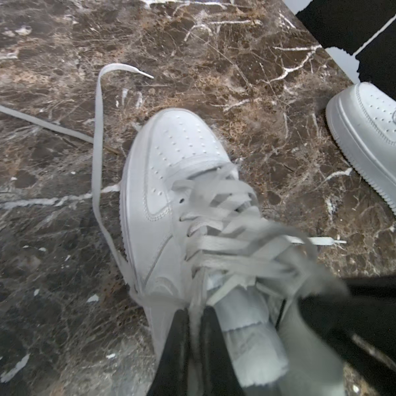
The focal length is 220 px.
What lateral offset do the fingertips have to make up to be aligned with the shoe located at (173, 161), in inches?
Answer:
Maybe 0.5 inches to the left.
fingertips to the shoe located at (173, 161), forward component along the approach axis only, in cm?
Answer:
Estimated 9.7 centimetres.
